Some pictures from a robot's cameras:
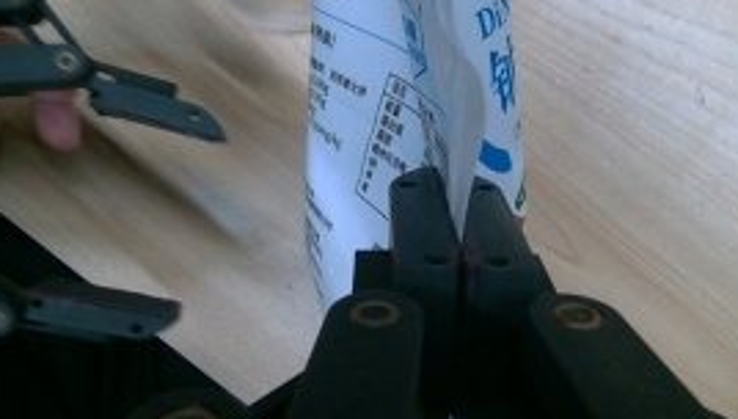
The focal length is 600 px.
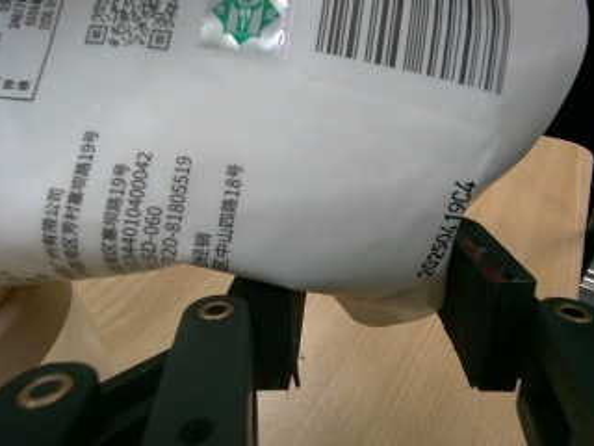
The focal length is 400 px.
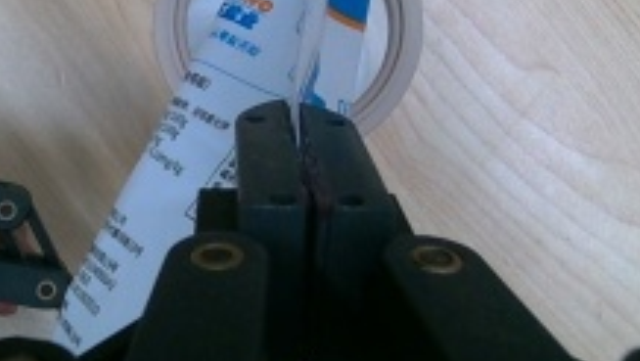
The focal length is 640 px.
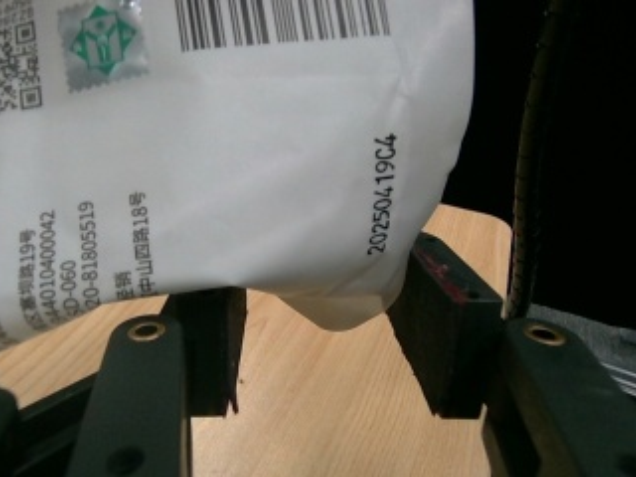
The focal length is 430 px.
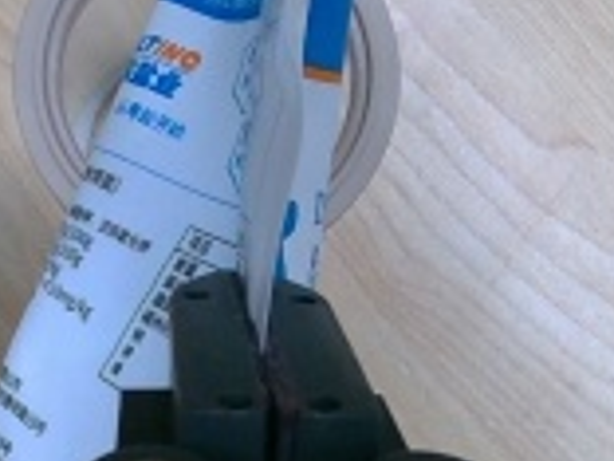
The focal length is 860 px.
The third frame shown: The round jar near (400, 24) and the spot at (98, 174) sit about 0.15 meters from each other.
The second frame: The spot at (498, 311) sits 0.07 meters from the camera.
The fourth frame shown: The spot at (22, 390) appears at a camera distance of 0.24 meters.
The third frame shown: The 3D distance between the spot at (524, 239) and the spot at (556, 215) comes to 0.02 meters.
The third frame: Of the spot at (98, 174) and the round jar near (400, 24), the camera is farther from the spot at (98, 174).
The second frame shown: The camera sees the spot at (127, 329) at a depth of 0.25 meters.
